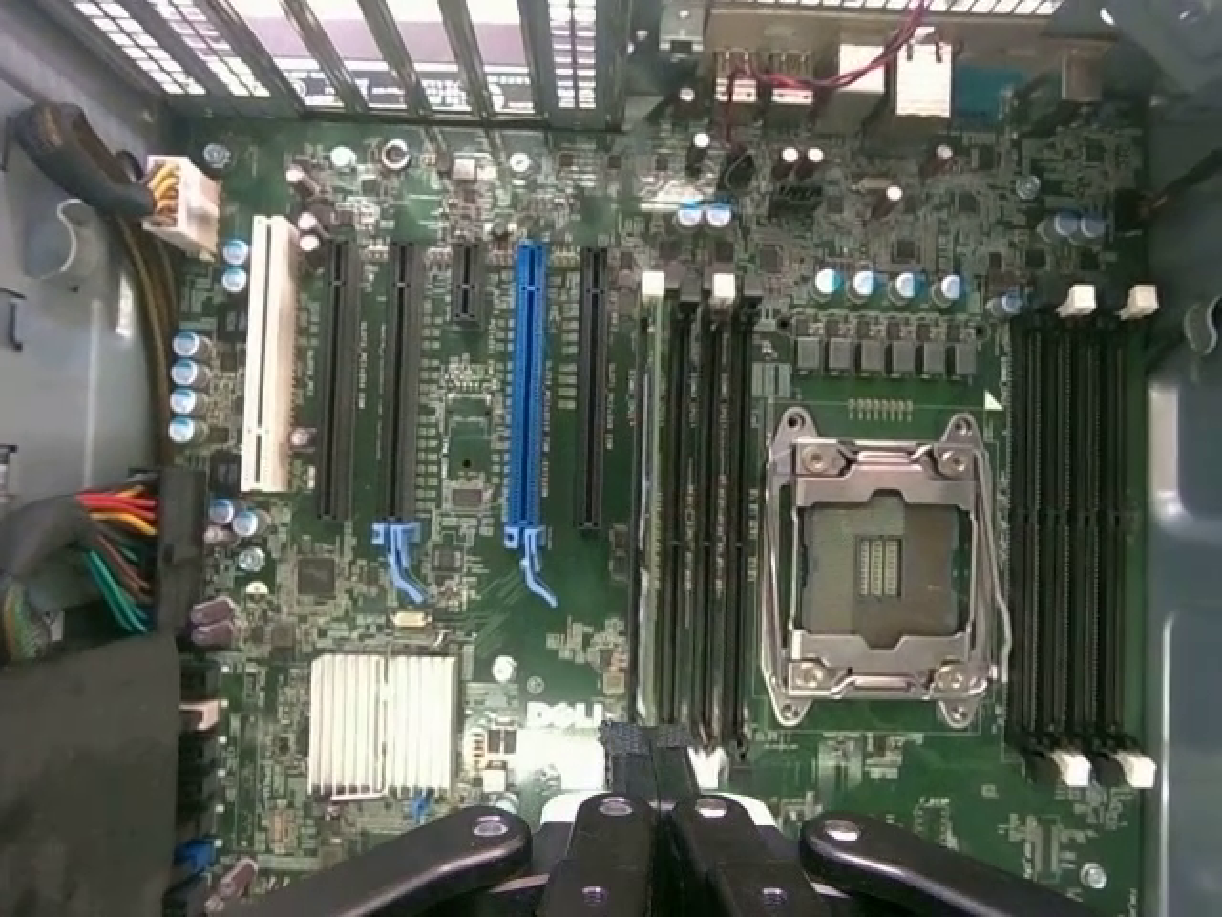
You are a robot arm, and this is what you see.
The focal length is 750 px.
### Is the heatsink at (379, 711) narrow enough to fit in the gripper, which opens to 4 inches? (Y/N)
Y

### Horizontally in the photo, is the path from the heatsink to the CPU socket to the right or to the left?
Right

